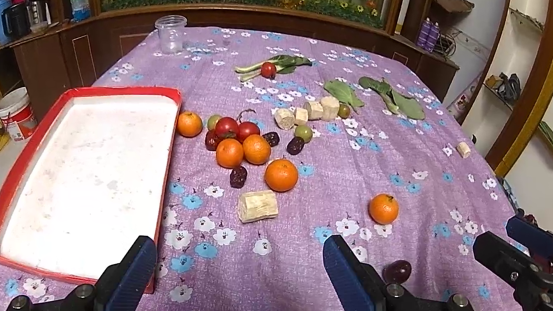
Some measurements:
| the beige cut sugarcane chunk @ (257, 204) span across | 3.9 centimetres |
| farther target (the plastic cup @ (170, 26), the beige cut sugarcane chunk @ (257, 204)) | the plastic cup |
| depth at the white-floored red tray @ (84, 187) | 25.5 centimetres |
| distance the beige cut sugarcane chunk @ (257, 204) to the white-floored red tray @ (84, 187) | 19.8 centimetres |
